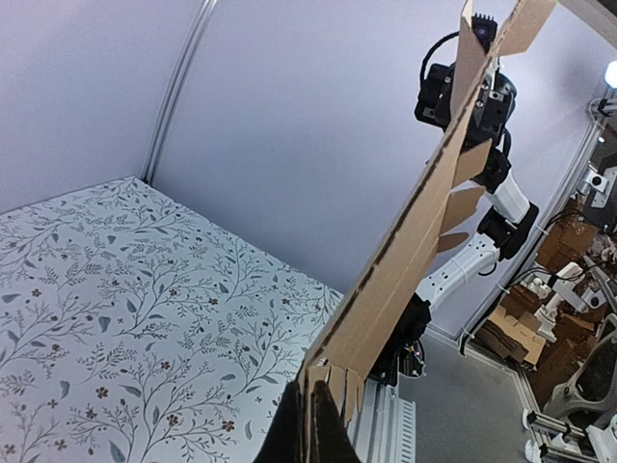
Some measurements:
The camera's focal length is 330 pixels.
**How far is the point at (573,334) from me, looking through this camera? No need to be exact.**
201 cm

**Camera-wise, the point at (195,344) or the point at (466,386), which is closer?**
the point at (195,344)

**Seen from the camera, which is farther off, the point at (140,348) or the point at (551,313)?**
the point at (551,313)

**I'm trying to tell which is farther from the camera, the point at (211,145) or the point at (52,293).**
the point at (211,145)

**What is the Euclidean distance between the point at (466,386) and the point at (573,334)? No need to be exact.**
237 cm

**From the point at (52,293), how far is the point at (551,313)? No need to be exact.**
160 cm

